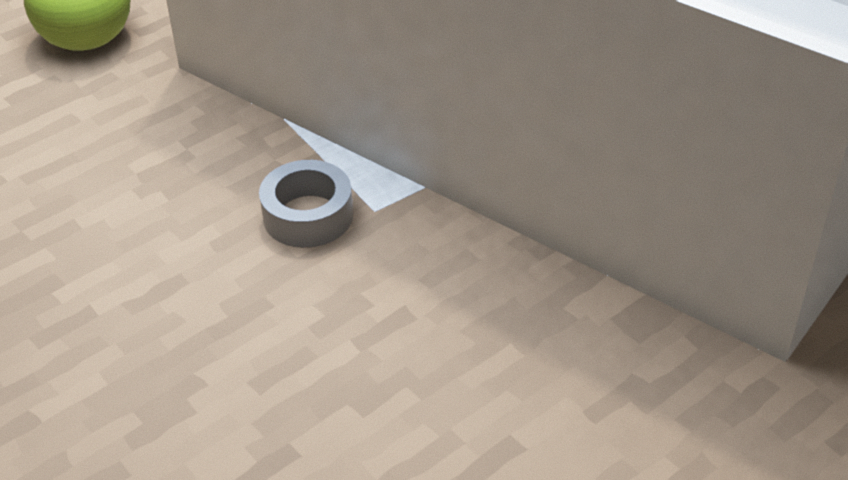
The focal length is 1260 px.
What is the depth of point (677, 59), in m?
0.53
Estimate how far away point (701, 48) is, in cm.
51.6
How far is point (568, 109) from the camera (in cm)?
58.3
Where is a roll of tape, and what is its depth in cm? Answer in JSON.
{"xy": [306, 221], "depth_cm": 64.1}
